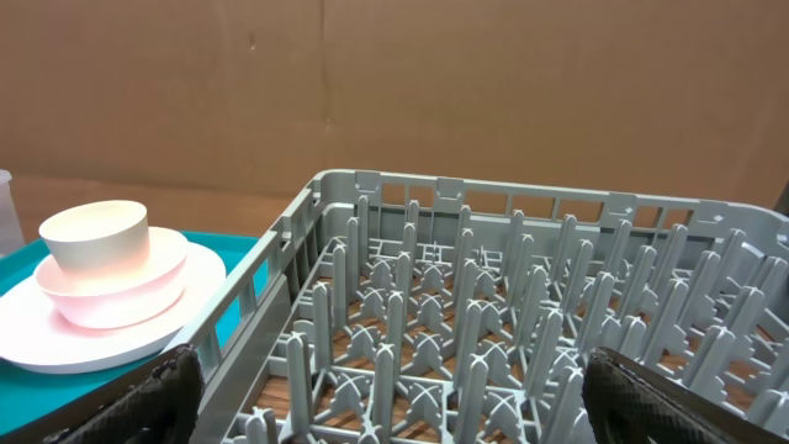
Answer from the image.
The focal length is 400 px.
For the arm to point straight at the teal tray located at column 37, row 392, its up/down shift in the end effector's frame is 16.5 centimetres down.
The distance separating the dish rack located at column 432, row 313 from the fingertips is 27.5 centimetres.
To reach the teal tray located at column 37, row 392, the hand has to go left.
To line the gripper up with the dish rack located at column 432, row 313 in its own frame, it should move 3.6 centimetres right and 15.7 centimetres down.
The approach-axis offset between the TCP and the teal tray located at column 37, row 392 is 13.9 centimetres.
